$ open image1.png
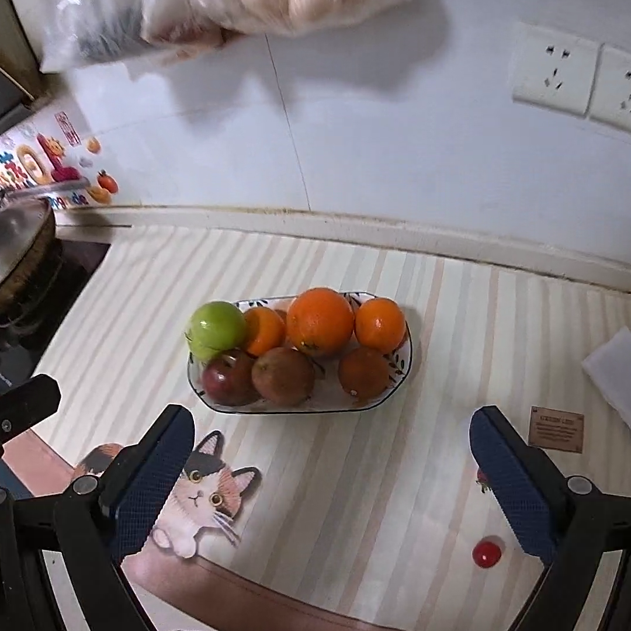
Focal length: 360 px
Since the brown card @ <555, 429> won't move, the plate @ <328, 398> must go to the right in the image to meet it.
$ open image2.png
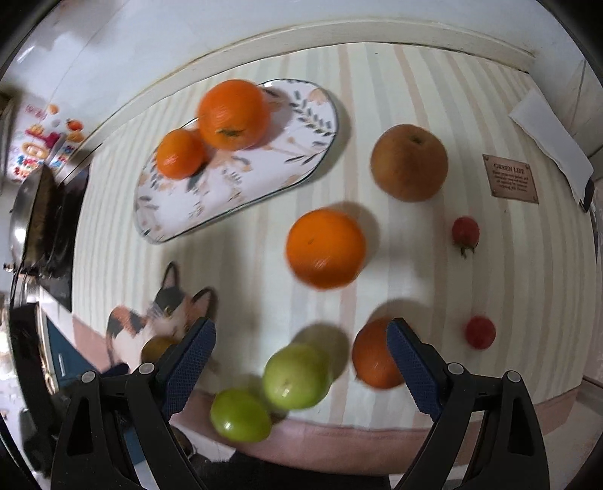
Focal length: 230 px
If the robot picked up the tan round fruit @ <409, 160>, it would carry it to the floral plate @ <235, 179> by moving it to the left in the frame.
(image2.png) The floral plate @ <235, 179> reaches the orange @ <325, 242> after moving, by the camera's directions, 9 cm right, 7 cm down and 7 cm back.
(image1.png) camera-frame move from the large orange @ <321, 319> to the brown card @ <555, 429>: 27 cm right, 13 cm down and 4 cm back
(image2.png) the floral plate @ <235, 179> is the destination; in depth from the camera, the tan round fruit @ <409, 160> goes farther
